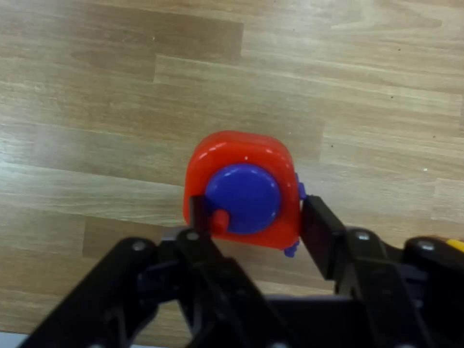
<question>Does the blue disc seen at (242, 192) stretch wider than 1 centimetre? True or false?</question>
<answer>true</answer>
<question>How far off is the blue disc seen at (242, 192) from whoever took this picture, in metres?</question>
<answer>About 0.161 metres from the camera.</answer>
